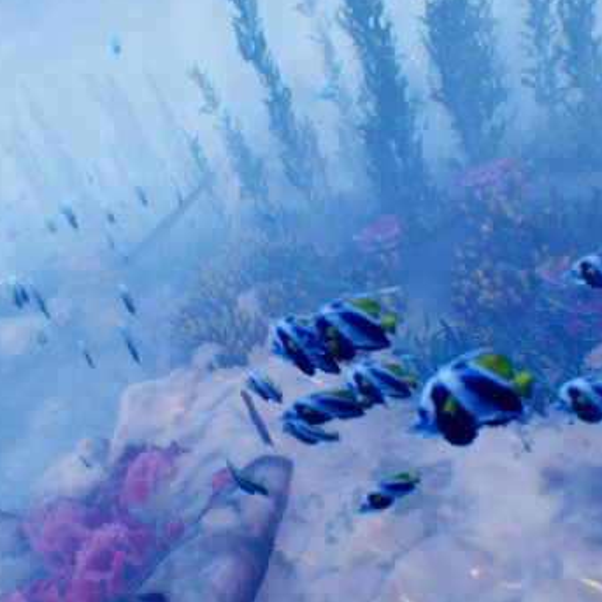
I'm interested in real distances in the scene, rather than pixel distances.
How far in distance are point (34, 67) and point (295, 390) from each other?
53.3 m

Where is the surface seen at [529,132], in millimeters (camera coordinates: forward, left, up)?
(15934, -5939, 4418)

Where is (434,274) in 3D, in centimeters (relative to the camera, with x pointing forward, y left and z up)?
(1097, -244, 46)

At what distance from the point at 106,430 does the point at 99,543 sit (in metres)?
12.2

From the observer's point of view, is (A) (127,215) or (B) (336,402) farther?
(A) (127,215)

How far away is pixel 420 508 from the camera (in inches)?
267

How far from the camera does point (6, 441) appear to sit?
17.5 metres

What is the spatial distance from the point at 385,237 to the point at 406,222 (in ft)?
1.66

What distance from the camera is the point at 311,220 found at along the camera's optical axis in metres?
16.2

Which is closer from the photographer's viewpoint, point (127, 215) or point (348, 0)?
point (348, 0)

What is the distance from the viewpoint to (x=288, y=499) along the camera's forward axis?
755 cm

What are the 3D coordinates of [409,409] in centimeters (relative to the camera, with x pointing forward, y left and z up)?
(883, -163, -171)

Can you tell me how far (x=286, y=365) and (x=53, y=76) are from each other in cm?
6452

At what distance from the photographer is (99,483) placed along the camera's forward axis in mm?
9301

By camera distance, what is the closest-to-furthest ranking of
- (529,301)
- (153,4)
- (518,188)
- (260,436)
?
(260,436)
(529,301)
(518,188)
(153,4)

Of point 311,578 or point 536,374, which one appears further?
point 536,374

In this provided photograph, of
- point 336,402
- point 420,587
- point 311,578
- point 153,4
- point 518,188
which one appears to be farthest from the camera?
point 153,4

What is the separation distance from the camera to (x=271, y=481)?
765 cm

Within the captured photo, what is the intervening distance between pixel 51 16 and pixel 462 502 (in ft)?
130

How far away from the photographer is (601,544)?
5692 millimetres

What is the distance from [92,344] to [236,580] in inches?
525

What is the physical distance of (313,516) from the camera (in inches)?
281

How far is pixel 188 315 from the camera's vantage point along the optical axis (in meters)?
13.3
